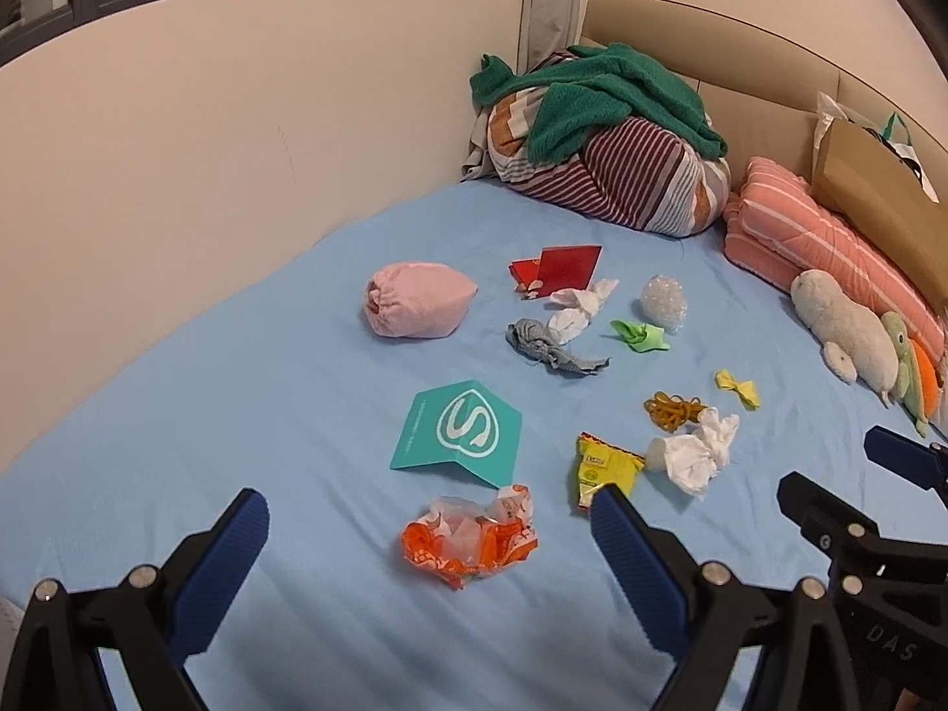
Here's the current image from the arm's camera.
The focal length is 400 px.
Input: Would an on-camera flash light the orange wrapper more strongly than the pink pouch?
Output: yes
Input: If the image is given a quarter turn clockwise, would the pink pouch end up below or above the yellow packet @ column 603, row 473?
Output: above
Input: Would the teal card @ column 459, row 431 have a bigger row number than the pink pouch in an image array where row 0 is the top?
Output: yes
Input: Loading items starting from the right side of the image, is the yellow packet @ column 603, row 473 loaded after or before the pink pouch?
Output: before
